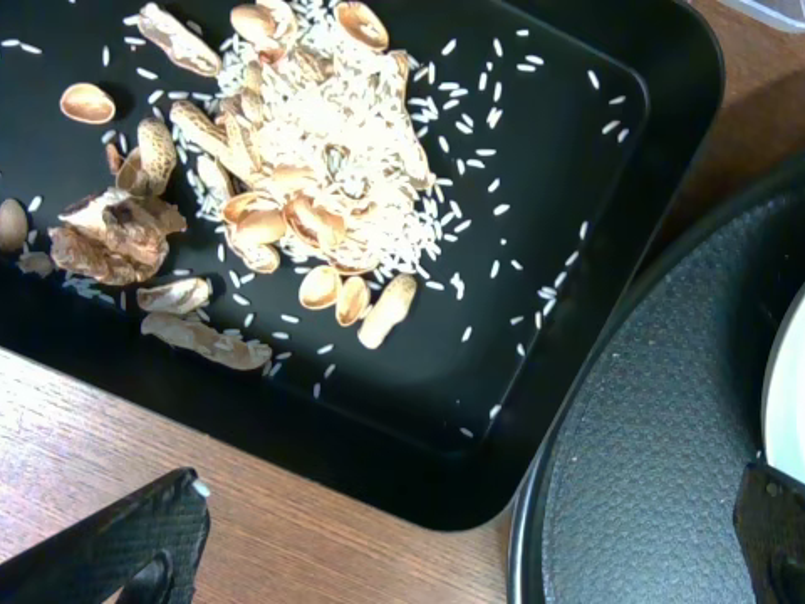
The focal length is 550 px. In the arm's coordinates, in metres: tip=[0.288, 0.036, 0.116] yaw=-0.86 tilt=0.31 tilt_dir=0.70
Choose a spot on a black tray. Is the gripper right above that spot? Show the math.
Black tray: pixel (398, 438)
Spot straight below the gripper: (472, 342)
Error right in the picture ≈ -0.030 m
Error up in the picture ≈ -0.041 m
Picture right, in the arm's axes = (cos(yaw), sin(yaw)) = (cos(-0.86), sin(-0.86)) = (0.652, -0.758)
Picture up, in the arm's axes = (-sin(yaw), cos(yaw)) = (0.758, 0.652)
Move = error right * picture right + error up * picture up = -0.030 * (0.652, -0.758) + (-0.041) * (0.758, 0.652) = (-0.051, -0.004) m
New position = tip + move = (0.288, 0.036) + (-0.051, -0.004) = (0.237, 0.032) m
Distance to move = sqrt((-0.051)^2 + (-0.004)^2) = 0.051 m
Lined up (within 0.02 m)? 0.051 >= 0.02, so no
